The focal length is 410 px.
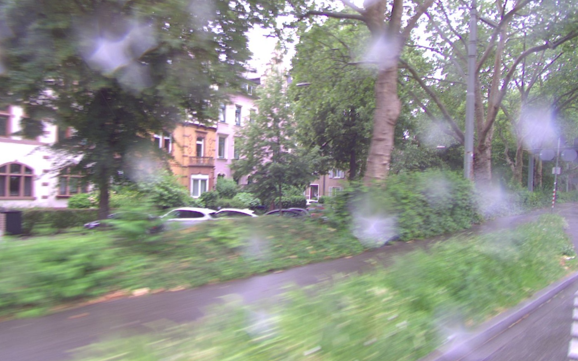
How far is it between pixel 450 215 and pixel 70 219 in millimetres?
18292

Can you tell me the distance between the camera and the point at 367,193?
10170 millimetres

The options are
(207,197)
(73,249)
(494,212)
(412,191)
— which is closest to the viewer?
(73,249)

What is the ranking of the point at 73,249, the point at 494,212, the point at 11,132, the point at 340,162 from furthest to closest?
the point at 340,162 > the point at 494,212 > the point at 11,132 > the point at 73,249

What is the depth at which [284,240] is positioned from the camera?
7.85 m

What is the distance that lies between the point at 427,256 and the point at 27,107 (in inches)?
559

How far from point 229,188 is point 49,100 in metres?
23.5

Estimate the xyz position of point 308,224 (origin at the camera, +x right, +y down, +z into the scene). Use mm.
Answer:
(400, 923, 8892)

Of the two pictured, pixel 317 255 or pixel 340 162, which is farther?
pixel 340 162

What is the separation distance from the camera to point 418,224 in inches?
463

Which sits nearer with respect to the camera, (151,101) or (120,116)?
(120,116)

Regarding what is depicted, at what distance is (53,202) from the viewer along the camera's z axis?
26551 millimetres

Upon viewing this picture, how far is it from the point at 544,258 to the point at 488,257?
171 cm

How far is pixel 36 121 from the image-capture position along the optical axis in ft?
47.3

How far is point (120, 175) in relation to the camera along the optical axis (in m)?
15.8

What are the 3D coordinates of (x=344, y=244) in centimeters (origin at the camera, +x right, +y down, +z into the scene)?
(115, 131, 871)

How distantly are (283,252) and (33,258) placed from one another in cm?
403

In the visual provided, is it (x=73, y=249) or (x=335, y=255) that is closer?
(x=73, y=249)

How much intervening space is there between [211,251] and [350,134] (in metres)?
27.1

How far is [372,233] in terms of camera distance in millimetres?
9924

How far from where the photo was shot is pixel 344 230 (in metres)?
9.55

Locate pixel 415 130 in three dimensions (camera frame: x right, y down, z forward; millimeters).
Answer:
(9373, -3575, 31608)

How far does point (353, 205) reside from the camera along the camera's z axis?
10.5 meters
